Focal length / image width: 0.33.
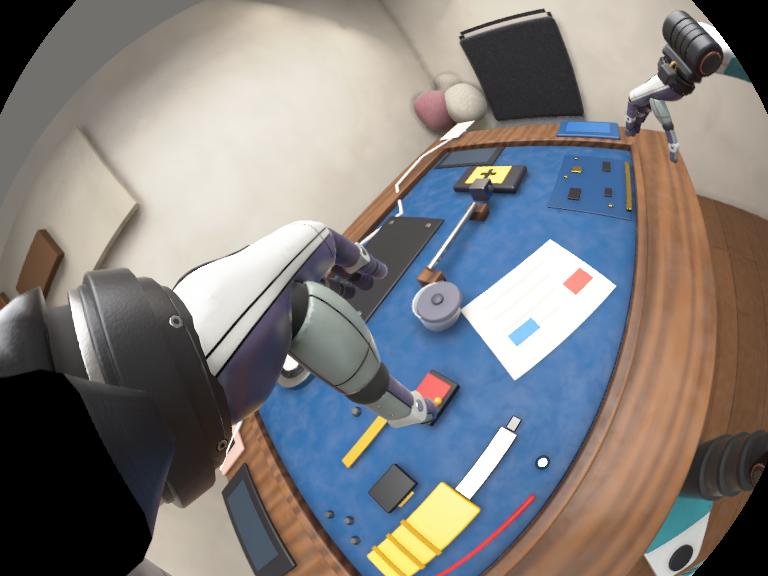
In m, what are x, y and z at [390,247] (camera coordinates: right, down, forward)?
(0.021, -0.130, 0.808)

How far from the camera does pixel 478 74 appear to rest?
135.3cm

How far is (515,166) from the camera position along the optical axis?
69.9 centimetres

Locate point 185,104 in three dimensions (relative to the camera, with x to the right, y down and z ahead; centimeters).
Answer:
(-101.4, -93.7, 76.6)

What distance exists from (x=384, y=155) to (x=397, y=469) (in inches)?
69.74

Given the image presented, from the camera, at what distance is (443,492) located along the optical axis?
0.995ft

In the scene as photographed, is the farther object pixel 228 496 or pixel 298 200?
pixel 298 200

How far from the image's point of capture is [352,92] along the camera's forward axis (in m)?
1.327

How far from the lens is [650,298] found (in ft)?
0.957

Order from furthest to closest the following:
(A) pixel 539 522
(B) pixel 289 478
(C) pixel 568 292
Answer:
(B) pixel 289 478 → (C) pixel 568 292 → (A) pixel 539 522

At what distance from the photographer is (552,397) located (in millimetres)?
321

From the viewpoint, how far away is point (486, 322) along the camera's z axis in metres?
0.476

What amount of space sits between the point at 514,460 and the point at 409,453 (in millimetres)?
186

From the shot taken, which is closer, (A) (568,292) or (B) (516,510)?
(B) (516,510)

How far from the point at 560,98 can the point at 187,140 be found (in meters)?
2.297

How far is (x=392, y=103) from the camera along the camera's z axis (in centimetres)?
153.3

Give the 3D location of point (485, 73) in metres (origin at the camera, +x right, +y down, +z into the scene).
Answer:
(0.759, -1.604, 1.312)

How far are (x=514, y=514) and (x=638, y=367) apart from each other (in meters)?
0.306

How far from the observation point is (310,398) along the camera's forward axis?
1.952 feet

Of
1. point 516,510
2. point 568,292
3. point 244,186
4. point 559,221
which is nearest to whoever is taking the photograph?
point 516,510

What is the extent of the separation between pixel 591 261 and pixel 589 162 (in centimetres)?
43.7

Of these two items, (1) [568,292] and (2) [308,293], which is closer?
(2) [308,293]

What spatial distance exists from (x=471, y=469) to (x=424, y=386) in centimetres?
17.5
